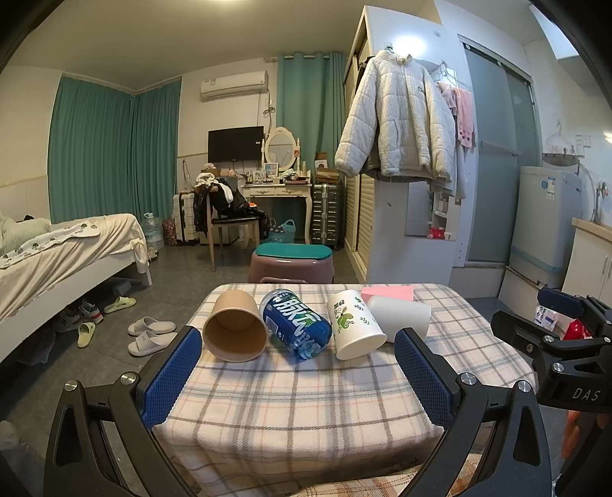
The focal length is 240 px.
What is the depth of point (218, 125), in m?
2.542
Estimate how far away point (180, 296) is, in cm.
152.3
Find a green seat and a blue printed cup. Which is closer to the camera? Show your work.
Green seat: pixel (292, 259), depth ≈ 86.7 cm
Blue printed cup: pixel (296, 323), depth ≈ 29.5 cm
Compare the depths: 29.5 < 86.7
Closer to the camera: blue printed cup
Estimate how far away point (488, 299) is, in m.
1.365
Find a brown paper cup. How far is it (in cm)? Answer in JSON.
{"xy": [235, 324], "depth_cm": 35.9}
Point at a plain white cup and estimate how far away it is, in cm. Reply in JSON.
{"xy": [400, 317], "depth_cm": 29.9}
